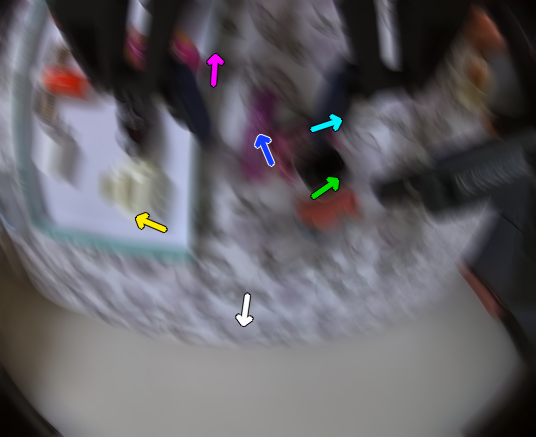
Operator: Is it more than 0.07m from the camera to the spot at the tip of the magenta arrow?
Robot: yep
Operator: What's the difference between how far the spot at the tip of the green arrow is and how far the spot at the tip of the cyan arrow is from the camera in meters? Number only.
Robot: 0.067
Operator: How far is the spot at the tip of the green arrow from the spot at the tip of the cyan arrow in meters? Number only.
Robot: 0.074
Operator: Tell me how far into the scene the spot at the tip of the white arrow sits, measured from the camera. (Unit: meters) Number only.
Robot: 0.306
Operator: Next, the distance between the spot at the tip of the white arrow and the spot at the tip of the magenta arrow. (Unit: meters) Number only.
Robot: 0.369
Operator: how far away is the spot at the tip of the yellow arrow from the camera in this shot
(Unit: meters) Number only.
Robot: 0.157
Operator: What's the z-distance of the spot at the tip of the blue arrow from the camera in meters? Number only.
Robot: 0.168
